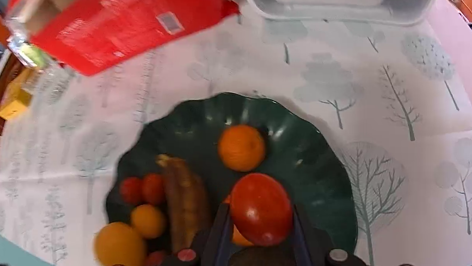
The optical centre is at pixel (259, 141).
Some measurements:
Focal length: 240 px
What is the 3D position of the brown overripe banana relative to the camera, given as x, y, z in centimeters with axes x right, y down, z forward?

(-6.0, 4.4, 17.6)

